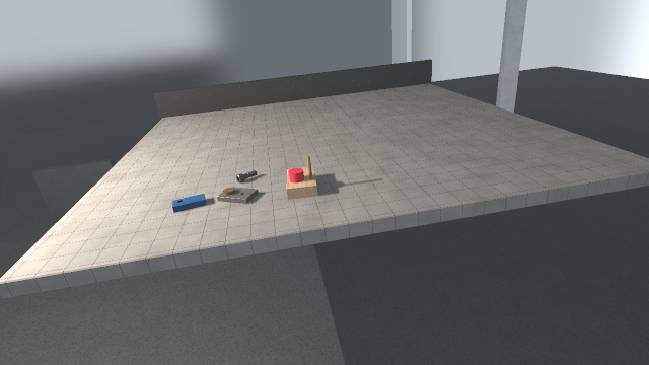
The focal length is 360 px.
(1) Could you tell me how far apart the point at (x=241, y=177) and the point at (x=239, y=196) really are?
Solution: ~0.086 m.
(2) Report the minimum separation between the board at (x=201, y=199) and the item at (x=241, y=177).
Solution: ~0.084 m.
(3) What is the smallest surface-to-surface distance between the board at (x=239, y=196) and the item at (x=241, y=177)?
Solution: ~0.035 m.
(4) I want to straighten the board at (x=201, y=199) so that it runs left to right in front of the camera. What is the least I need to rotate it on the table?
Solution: ~21°.
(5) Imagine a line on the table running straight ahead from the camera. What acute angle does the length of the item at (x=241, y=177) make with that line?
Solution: ~51°.
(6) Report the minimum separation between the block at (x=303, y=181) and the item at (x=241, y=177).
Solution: ~0.078 m.
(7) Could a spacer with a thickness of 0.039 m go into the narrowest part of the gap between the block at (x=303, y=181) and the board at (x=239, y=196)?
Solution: Yes.
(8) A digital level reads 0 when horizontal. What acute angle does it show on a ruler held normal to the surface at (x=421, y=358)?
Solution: ~90°.
